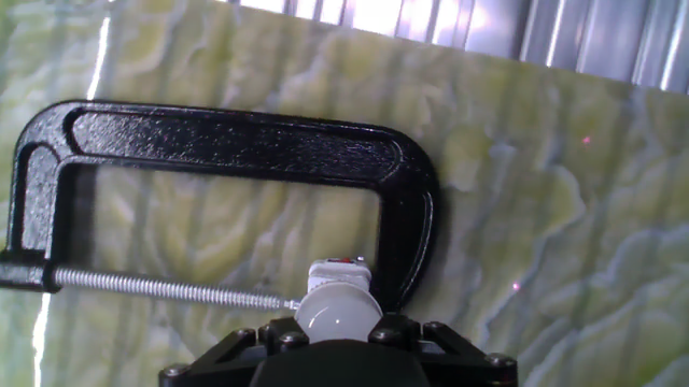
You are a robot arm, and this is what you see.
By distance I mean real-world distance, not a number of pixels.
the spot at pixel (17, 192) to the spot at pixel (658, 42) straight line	443 mm
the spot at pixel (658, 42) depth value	329 mm
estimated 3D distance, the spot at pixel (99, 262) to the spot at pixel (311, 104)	186 mm
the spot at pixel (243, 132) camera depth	324 mm
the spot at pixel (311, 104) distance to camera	335 mm
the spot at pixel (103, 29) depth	335 mm
